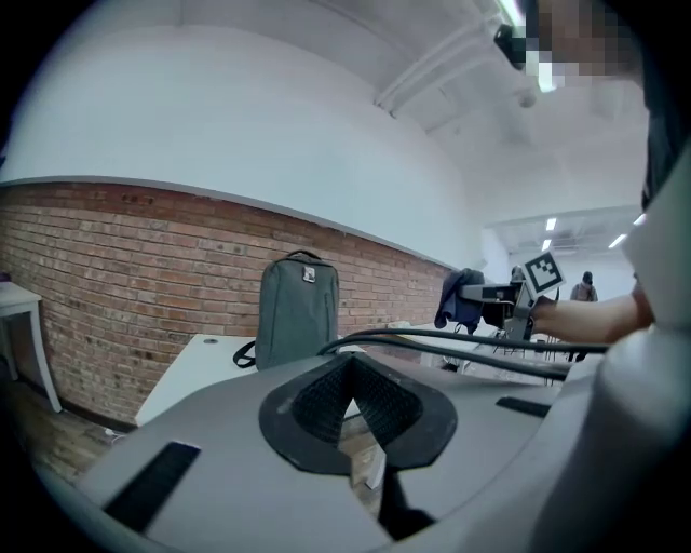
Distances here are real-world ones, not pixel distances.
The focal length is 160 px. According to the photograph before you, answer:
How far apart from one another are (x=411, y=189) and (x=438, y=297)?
3.922ft

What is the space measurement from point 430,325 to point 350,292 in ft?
3.210

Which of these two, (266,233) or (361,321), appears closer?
(266,233)

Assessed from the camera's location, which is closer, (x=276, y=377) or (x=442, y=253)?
(x=276, y=377)

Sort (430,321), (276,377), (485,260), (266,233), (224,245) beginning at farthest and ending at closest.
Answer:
(485,260), (430,321), (266,233), (224,245), (276,377)

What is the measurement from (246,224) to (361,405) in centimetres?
90.6

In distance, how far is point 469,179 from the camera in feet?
6.422

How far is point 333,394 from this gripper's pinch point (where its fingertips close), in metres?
0.036

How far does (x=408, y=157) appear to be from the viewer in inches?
46.47

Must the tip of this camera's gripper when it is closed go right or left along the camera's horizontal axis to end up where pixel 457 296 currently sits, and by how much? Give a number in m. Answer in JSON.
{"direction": "right", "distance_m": 0.209}

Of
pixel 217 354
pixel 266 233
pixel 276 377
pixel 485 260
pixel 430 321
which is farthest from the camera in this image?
pixel 485 260

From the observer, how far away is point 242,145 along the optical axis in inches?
22.38

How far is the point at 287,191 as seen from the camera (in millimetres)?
709

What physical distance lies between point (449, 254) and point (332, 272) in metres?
1.417

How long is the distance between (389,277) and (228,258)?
1.084m

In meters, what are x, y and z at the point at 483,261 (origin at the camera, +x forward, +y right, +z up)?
(1.952, 1.975, 0.191)

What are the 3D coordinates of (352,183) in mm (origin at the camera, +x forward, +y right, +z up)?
(891, 34, 548)

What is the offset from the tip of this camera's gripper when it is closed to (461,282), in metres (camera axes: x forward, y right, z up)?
(0.172, 0.218, 0.039)

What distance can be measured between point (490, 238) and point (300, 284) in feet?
9.509

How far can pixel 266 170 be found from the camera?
25.36 inches

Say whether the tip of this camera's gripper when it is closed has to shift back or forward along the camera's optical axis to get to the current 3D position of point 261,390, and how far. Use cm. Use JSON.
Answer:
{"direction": "back", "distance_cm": 4.9}

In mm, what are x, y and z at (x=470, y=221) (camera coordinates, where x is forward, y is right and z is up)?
(1845, 1676, 723)

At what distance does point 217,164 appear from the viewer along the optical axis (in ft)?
1.726

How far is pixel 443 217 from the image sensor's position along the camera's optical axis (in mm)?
1433

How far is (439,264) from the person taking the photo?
59.73 inches

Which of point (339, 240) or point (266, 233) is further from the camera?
point (339, 240)

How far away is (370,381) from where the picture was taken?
0.281 feet
